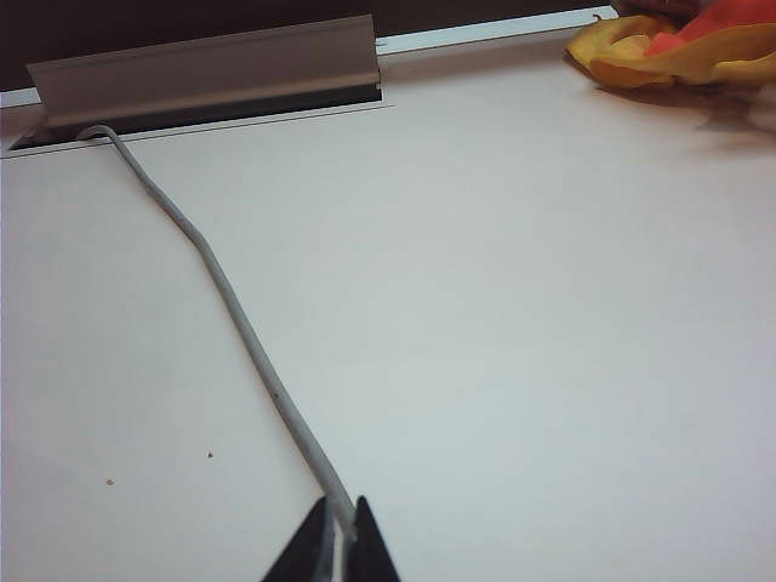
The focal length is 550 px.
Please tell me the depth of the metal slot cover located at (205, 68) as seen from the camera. Somewhere near 600 mm.
